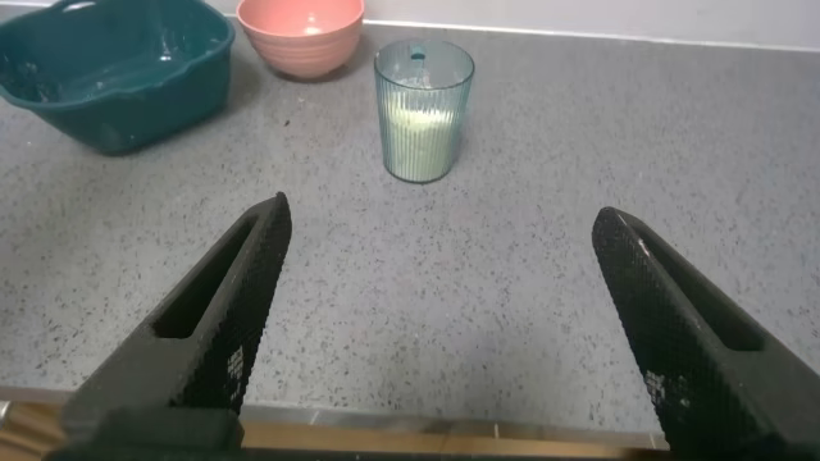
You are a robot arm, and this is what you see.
Does the white powder measure less than 7 cm from side to side? Yes
Given the dark teal tray and the white powder, return the one farther from the camera. Reply in plain English. The more distant is the dark teal tray.
How much distance separates the camera from the grey speckled tabletop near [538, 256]? Reply in plain English. I'd estimate 35.5 cm.
